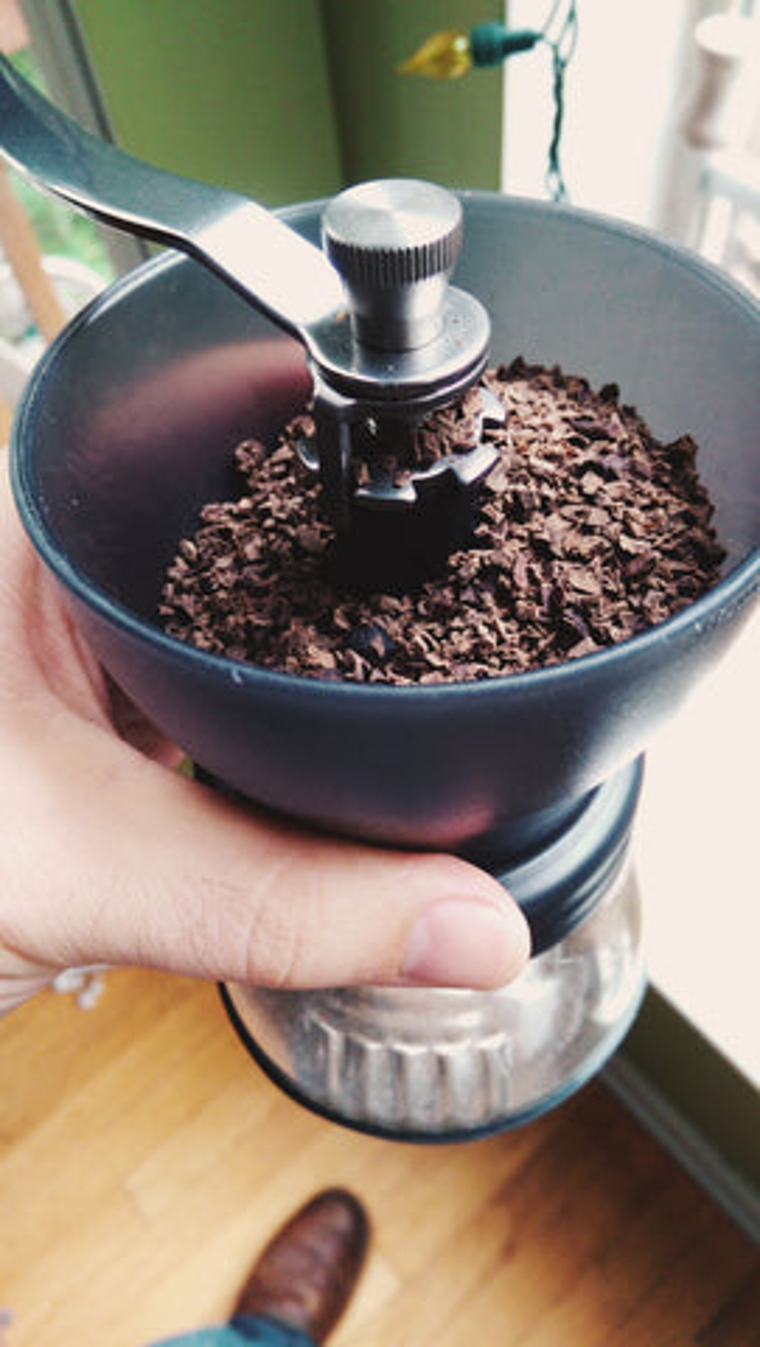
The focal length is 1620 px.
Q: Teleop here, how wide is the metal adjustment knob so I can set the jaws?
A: ~0.7 inches
